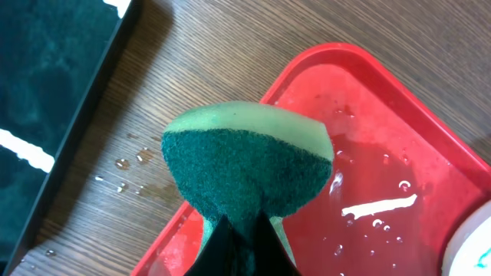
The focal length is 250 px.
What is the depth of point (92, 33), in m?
0.177
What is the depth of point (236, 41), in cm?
19.2
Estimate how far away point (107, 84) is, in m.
0.190
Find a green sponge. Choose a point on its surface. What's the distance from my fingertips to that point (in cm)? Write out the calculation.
Where the fingertips would meet: pixel (243, 226), depth ≈ 9.5 cm
Green sponge: pixel (248, 152), depth ≈ 8.5 cm
Forward = object depth − fingertip depth = 8.5 − 9.5 = -1.0 cm
Right of the fingertips ≈ 0.2 cm
Down from the fingertips ≈ -2.9 cm
Straight-line distance = √(forward² + right² + down²) = √((-1.0)² + 0.2² + (-2.9)²) = 3.1 cm
